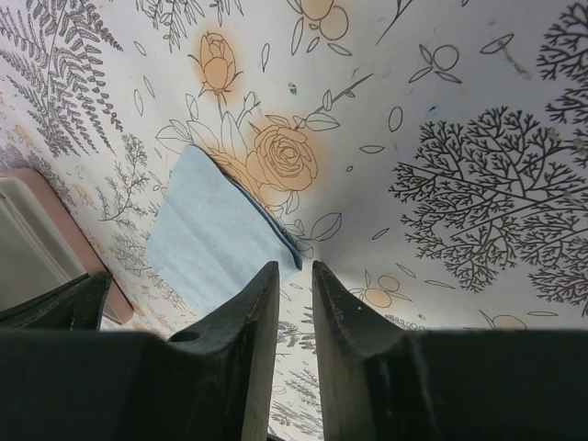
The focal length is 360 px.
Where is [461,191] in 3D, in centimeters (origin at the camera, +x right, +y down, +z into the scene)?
(4.6, -0.9, 10.1)

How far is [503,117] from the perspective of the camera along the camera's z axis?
0.09 m

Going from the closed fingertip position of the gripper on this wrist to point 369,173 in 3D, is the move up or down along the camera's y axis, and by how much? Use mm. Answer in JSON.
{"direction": "up", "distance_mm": 36}

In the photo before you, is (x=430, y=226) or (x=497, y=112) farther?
(x=430, y=226)

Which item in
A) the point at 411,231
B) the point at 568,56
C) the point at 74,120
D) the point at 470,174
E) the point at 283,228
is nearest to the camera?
the point at 568,56

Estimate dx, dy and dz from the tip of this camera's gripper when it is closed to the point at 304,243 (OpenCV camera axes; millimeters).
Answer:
(5, -11, 3)

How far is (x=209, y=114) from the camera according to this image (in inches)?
5.48

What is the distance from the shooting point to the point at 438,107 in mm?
92

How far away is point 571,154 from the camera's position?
82mm

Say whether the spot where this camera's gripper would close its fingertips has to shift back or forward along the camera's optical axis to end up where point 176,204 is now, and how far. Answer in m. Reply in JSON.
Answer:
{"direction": "forward", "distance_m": 0.042}

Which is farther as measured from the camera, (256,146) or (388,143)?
(256,146)

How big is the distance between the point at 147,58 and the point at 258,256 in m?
0.10

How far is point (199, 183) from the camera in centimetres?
16.8

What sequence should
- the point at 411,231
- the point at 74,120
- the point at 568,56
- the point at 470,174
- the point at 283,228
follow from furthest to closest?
the point at 74,120
the point at 283,228
the point at 411,231
the point at 470,174
the point at 568,56

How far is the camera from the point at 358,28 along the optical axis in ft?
0.30

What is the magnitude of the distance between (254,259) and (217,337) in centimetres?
10.7

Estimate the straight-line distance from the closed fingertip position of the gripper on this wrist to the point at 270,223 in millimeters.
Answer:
23

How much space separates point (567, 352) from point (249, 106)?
0.12 m

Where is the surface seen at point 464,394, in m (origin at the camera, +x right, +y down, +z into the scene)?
(0.014, 0.014, 0.030)

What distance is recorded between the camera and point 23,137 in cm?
25.7

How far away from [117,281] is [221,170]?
0.764 feet

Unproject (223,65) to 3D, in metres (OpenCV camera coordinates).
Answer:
(-0.025, -0.054, 0.122)

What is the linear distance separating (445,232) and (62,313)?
0.28 m

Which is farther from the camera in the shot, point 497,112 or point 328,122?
point 328,122

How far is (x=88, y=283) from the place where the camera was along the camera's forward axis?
298 millimetres

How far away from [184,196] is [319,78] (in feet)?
0.34

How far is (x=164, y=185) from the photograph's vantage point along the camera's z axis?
18.7cm
